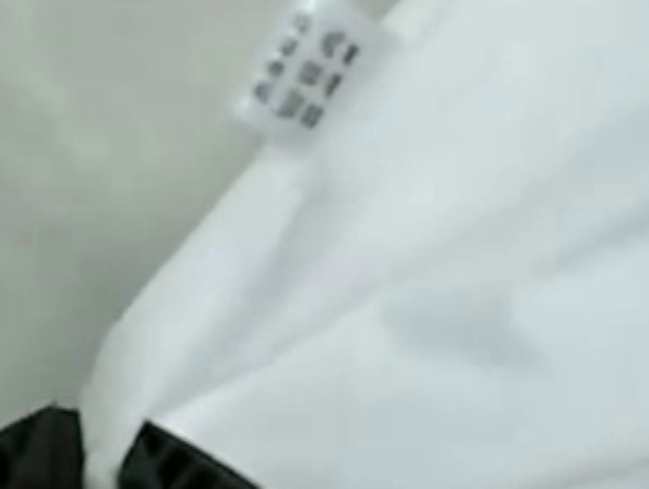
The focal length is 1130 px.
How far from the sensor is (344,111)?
157 mm

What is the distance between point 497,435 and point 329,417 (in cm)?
2.7

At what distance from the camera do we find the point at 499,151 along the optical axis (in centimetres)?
16.3

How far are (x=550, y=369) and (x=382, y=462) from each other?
2.9 centimetres

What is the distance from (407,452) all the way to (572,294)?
3.4cm

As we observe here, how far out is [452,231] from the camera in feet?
0.544

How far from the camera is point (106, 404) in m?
0.142

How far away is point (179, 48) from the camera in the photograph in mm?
160

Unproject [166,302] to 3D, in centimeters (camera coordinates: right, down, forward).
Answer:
(-2.1, 0.8, 14.9)

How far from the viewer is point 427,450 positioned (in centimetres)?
17.9

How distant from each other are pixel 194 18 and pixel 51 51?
0.021 metres

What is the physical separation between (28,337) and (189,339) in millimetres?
38

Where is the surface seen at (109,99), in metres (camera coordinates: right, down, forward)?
(-0.031, -0.021, 0.161)

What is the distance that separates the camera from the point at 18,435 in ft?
0.409

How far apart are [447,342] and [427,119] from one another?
35 millimetres

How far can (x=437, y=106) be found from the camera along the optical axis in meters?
0.160

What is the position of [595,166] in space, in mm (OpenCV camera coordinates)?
(37, -11, 168)

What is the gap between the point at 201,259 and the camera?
15.2 centimetres
